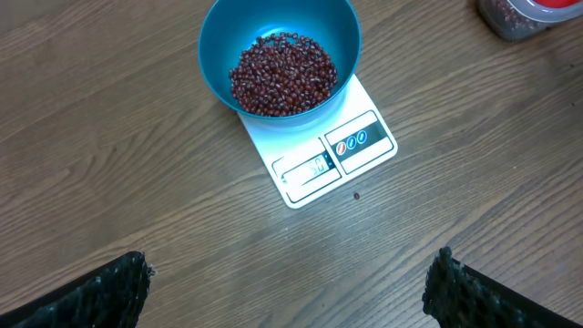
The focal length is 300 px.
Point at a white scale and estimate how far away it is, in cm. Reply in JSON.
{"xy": [321, 147], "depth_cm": 35.9}
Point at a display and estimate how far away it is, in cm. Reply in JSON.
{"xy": [314, 168], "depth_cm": 35.7}
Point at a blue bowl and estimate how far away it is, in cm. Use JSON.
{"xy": [241, 19], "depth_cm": 35.0}
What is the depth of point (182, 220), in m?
0.38
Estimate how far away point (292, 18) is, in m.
0.36
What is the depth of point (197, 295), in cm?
35.6
